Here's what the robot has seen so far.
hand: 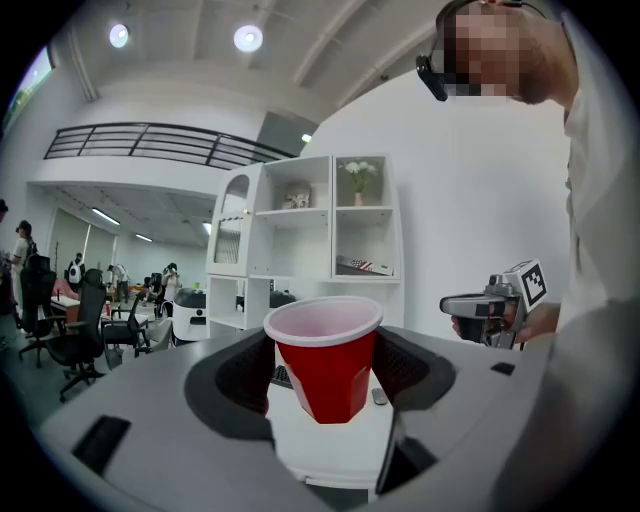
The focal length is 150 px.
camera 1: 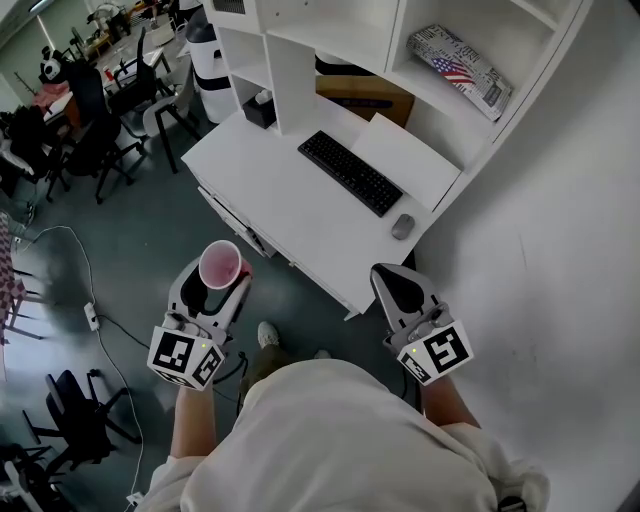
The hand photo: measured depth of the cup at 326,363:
0.08 m.
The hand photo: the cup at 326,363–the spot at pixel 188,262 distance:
4.84 m.
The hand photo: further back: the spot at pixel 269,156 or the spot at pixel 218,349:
The spot at pixel 269,156.
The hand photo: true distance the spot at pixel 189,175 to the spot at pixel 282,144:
1.97 m.
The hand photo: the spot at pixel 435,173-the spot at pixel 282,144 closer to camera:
The spot at pixel 435,173.
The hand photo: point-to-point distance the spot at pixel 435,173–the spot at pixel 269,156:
3.00 m.
